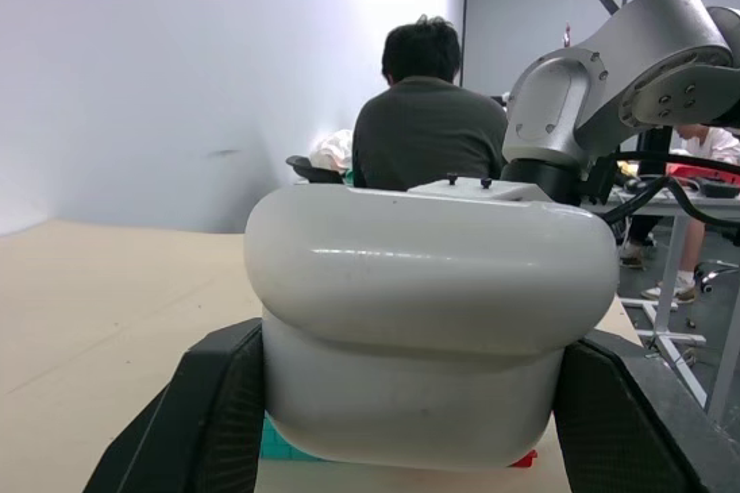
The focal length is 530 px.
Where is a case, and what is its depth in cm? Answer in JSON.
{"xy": [432, 323], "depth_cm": 7.5}
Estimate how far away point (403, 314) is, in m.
0.07
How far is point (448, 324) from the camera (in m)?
0.07
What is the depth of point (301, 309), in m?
0.08
